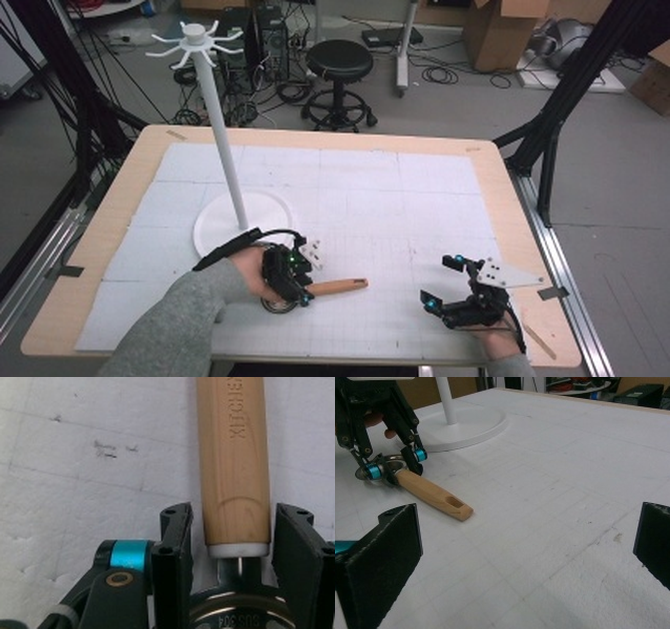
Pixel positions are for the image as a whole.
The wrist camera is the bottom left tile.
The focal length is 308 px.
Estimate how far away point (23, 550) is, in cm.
10.5
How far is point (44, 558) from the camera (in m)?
0.105
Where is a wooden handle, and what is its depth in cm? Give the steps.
Location: (233, 435)
Edges: (200, 451), (266, 448)
Apparent size = sqrt((266 - 200)^2 + (451 - 448)^2) = 66 px
True size ≈ 2.1 cm
Distance = focal length * true size / apparent size = 308 * 2.1 / 66 = 9.8 cm
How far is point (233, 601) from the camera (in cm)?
8.5
